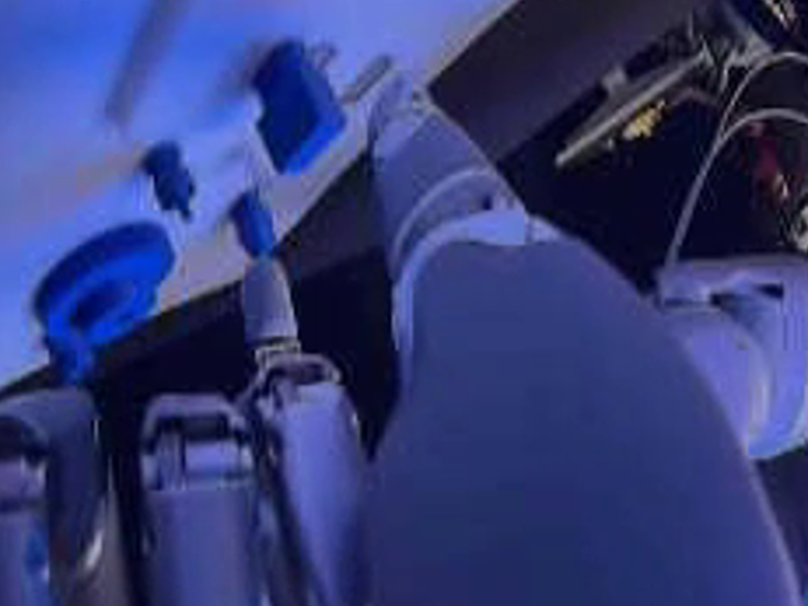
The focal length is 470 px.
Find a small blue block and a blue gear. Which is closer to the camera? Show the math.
Small blue block: at (299, 99), depth: about 12.0 cm
Blue gear: at (99, 281), depth: about 15.8 cm
Comparison: 12.0 < 15.8
Answer: small blue block
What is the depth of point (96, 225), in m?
0.148
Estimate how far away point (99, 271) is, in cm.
15.4
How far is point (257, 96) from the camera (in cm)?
12.8
